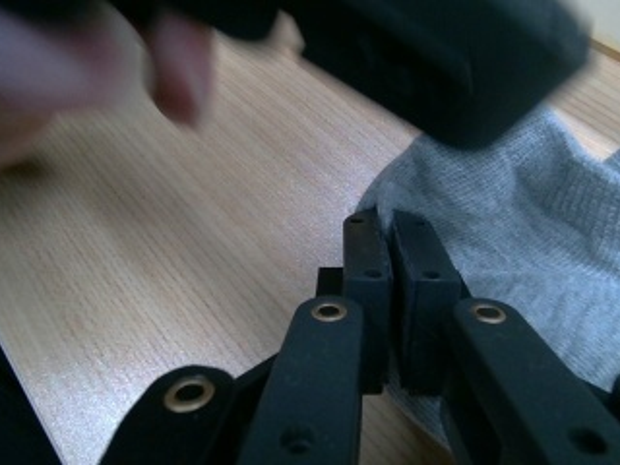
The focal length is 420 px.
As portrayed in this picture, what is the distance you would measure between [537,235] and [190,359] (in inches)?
3.68

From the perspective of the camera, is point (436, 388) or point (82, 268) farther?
point (82, 268)

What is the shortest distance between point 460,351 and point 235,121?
0.120 metres

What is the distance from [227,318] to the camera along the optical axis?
0.381 feet

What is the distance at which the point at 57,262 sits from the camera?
0.425 feet

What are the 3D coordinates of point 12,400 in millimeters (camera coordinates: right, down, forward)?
(-73, 42, 111)

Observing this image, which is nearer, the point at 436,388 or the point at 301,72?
the point at 436,388

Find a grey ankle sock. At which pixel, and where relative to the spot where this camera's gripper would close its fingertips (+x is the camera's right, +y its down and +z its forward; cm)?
(595, 233), offset (5.1, -0.6, -1.4)

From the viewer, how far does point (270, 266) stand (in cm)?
12.3

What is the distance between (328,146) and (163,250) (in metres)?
0.063

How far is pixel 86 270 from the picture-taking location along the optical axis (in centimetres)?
12.7

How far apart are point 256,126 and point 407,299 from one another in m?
0.100

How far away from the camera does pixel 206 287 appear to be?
0.121 metres

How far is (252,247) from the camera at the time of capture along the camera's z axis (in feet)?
0.416

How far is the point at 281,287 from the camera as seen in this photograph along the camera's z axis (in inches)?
4.70

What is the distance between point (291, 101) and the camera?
0.517 ft

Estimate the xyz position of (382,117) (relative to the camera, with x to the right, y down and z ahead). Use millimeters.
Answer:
(26, -42, 150)

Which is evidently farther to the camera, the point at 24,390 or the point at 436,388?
the point at 24,390
